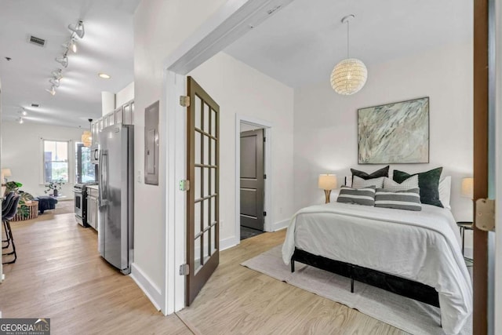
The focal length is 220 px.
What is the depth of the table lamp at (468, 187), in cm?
273.8
